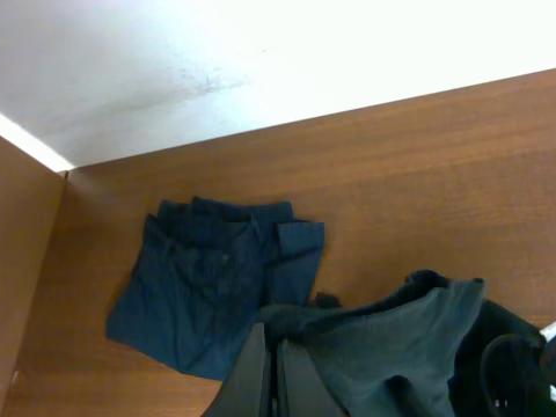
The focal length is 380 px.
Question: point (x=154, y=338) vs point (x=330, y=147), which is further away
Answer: point (x=330, y=147)

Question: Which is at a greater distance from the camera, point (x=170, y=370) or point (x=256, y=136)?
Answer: point (x=256, y=136)

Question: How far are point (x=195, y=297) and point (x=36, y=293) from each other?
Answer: 36.3 centimetres

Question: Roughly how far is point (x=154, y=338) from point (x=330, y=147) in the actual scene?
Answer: 41.8 centimetres

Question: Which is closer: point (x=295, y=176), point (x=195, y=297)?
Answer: point (x=195, y=297)

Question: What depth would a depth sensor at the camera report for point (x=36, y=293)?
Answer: 70.4 centimetres

